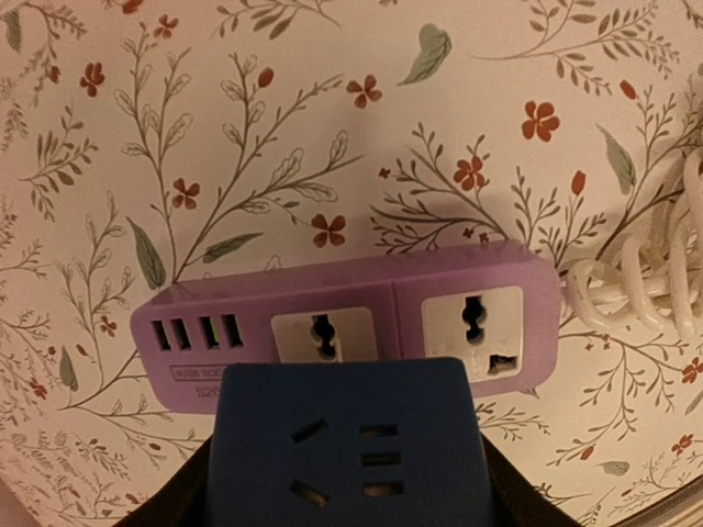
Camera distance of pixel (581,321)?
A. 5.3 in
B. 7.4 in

A. 5.3 in

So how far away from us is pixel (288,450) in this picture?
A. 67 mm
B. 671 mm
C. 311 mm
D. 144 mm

A. 67 mm

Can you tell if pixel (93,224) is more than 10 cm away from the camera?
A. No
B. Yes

B. Yes

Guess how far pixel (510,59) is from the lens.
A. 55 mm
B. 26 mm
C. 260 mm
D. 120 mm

D. 120 mm

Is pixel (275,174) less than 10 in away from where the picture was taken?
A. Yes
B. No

A. Yes

